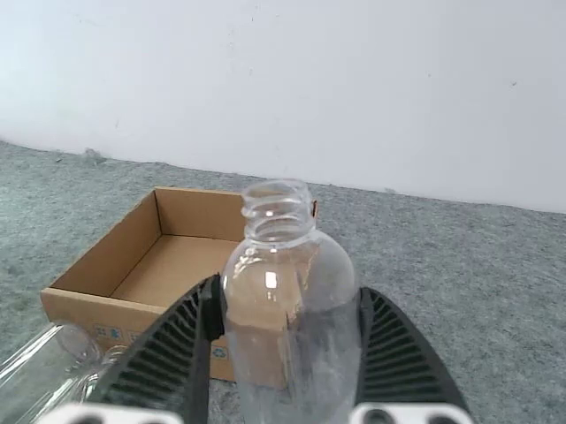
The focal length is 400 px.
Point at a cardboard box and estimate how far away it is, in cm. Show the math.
Position in the image: (98, 256)
Edges: (82, 326), (228, 192)
Size in pixels = sqrt((228 - 82)^2 + (326 - 192)^2) = 198 px
Real size ≈ 15.1 cm
Distance = focal length * real size / size in pixels = 400 * 15.1 / 198 = 30.5 cm
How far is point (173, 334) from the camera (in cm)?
10.3
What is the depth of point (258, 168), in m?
0.484
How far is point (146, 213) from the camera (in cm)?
34.4
